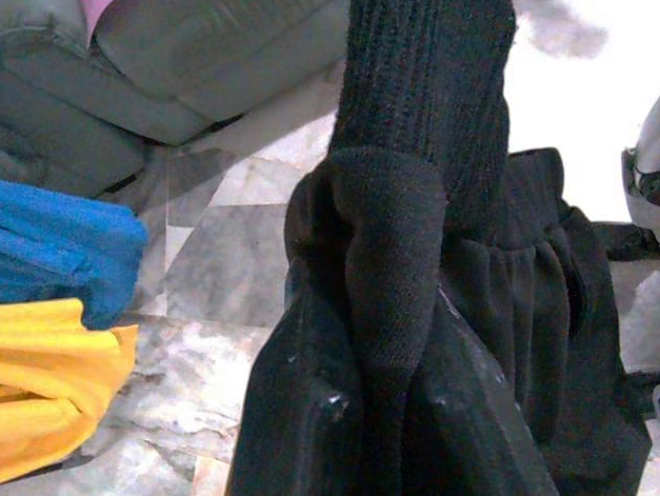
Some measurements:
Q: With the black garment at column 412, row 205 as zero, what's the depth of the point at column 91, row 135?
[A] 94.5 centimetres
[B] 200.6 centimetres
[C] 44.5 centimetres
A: [A]
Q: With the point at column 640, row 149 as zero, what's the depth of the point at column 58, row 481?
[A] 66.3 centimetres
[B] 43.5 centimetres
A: [A]
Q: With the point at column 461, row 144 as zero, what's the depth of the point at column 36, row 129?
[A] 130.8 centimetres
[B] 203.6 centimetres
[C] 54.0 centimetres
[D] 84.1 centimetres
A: [D]
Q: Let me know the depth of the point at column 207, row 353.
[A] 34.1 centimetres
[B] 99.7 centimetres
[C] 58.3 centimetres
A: [B]
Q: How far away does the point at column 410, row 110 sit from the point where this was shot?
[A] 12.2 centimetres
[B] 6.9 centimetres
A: [B]
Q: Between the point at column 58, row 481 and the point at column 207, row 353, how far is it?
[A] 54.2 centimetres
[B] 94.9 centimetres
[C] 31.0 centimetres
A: [A]
